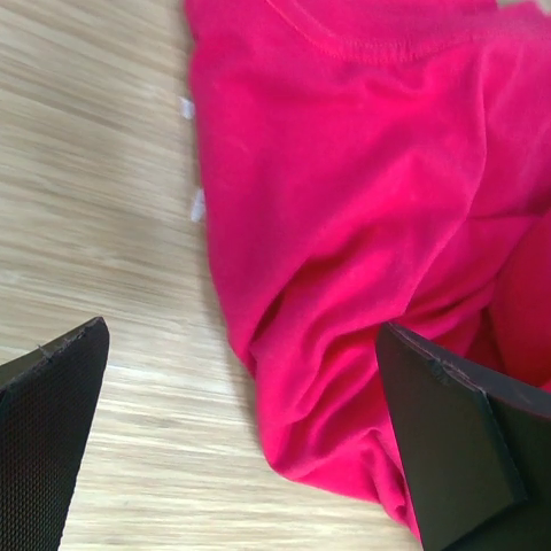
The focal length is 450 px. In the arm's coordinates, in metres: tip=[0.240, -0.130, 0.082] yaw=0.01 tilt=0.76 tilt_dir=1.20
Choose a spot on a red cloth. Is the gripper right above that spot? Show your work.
Red cloth: pixel (409, 157)
Where the gripper would land: (198, 292)
Gap right in the image ≈ 0.087 m
Gap up in the image ≈ 0.061 m
Image right, in the arm's axes = (cos(yaw), sin(yaw)) = (cos(0.01), sin(0.01)) = (1.000, 0.010)
Image up, in the arm's axes = (-sin(yaw), cos(yaw)) = (-0.010, 1.000)
Move = gap right · image right + gap up · image up = 0.087 · (1.000, 0.010) + 0.061 · (-0.010, 1.000) = (0.086, 0.062) m
Target = tip + move = (0.240, -0.130) + (0.086, 0.062) = (0.326, -0.068) m
Length of the move = √(0.086² + 0.062²) = 0.106 m
Lined up (within 0.02 m)? 0.106 ≥ 0.02, so no
